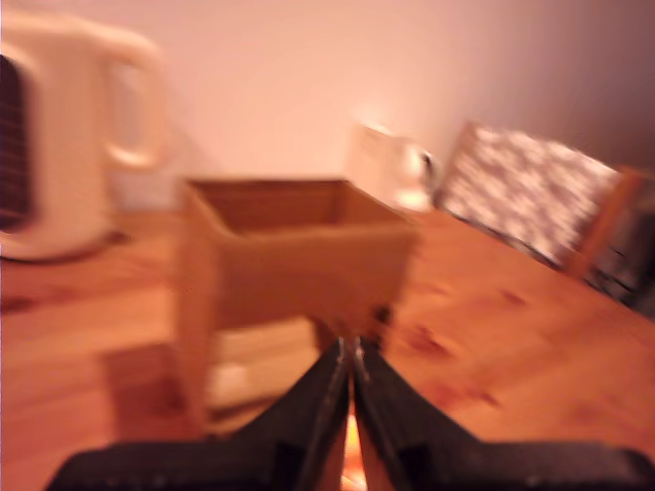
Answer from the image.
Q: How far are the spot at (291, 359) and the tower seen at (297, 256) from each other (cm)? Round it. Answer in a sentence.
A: A string stretched from the spot at (291, 359) to the tower seen at (297, 256) would measure 13 centimetres.
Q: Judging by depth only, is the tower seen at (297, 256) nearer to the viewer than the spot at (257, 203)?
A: Yes.
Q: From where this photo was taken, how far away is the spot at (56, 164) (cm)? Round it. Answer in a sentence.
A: From where the picture was taken, the spot at (56, 164) is about 49 centimetres away.
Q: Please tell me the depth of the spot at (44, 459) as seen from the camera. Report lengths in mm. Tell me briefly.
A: The depth of the spot at (44, 459) is 317 millimetres.
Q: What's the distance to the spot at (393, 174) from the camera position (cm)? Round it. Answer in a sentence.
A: The spot at (393, 174) appears at a camera distance of 81 centimetres.
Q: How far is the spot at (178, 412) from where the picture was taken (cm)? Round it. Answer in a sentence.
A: Along the camera's viewing axis, the spot at (178, 412) is 37 centimetres out.
